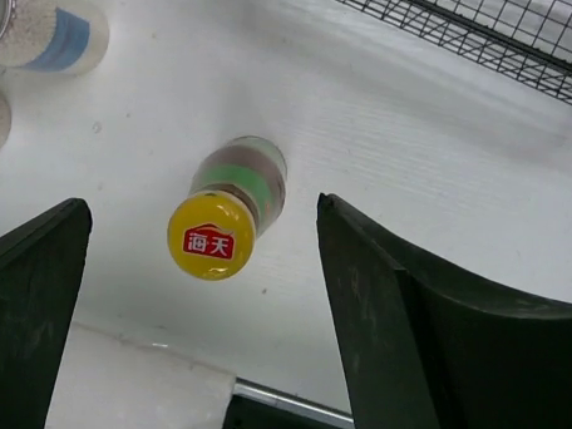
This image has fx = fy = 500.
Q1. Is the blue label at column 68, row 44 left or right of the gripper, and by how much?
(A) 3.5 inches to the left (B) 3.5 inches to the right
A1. A

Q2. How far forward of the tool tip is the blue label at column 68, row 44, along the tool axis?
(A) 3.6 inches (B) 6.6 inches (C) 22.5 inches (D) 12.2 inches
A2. B

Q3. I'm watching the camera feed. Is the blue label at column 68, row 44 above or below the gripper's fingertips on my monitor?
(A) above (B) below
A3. A

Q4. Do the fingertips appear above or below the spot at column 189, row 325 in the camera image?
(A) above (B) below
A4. A

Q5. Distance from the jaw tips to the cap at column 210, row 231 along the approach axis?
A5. 0.4 inches.

